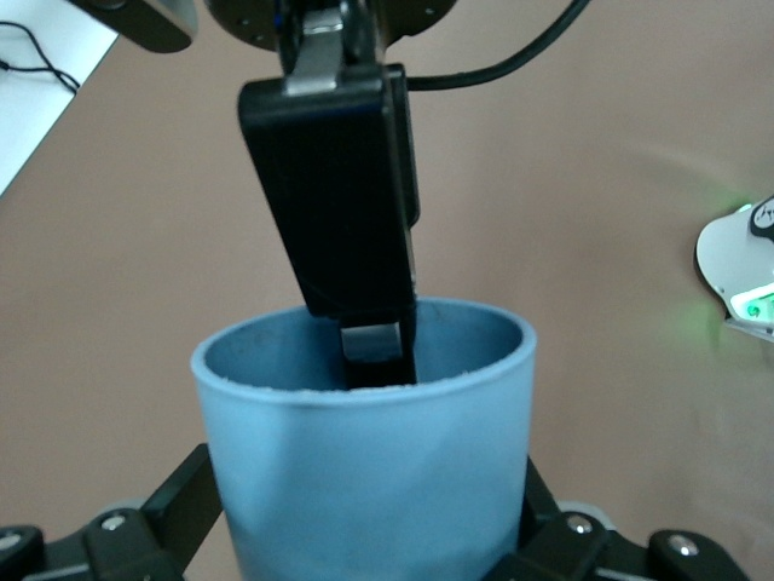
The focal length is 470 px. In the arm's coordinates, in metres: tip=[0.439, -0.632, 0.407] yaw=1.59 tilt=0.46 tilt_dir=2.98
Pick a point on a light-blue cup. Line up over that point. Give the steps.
Light-blue cup: pixel (380, 483)
Where the gripper would land: (361, 473)
Gap right in the image ≈ 0.002 m
Gap up in the image ≈ -0.002 m
Image right, in the arm's axes = (cos(yaw), sin(yaw)) = (cos(1.59), sin(1.59)) = (-0.019, 1.000)
Image up, in the arm's axes = (-sin(yaw), cos(yaw)) = (-1.000, -0.019)
Move = gap right × image right + gap up × image up = 0.002 × (-0.019, 1.000) + (-0.002) × (-1.000, -0.019) = (0.002, 0.002) m
Target = tip + move = (0.439, -0.632) + (0.002, 0.002) = (0.441, -0.630) m
Distance to move = √(0.002² + 0.002²) = 0.003 m
Lined up to begin with (within 0.02 m)? 0.003 < 0.02, so yes
